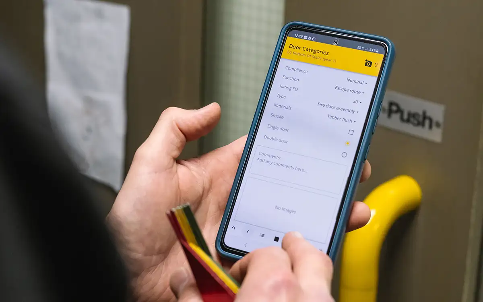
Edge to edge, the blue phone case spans 7.7 centimetres.
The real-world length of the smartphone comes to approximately 17.0 centimetres.
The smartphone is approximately 7.9 centimetres in width.
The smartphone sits 55.2 centimetres from the camera.
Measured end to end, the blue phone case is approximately 17.0 centimetres.
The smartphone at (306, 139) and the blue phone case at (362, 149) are 3.9 centimetres apart.
